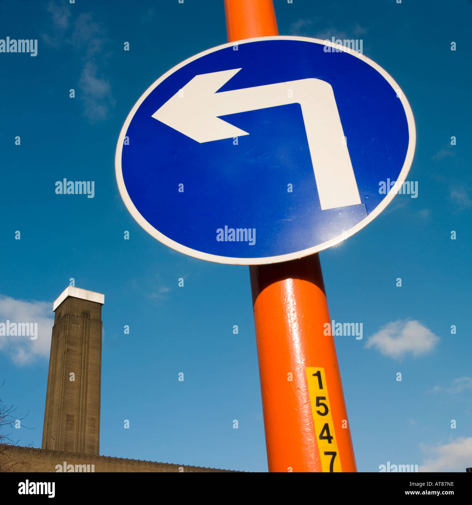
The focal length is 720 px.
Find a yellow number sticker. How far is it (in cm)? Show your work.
Location: (322, 419)
Opposite edges: (313, 366), (332, 471)
Span in pixels = √((332 − 313)² + (471 − 366)²) = 107 px
True span ≈ 17.8 cm
Distance from the camera = focal length × true span / span in pixels = 720 × 17.8 / 107 = 119.8 cm
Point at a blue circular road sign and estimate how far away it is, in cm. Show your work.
Location: (264, 149)
Opposite edges: (117, 180), (412, 119)
Span in pixels = √((412 − 117)² + (180 − 119)²) = 301 px
True span ≈ 59.4 cm
Distance from the camera = focal length × true span / span in pixels = 720 × 59.4 / 301 = 142.1 cm
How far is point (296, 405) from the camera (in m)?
1.234
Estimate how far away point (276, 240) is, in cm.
133.2
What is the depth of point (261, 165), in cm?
140.7
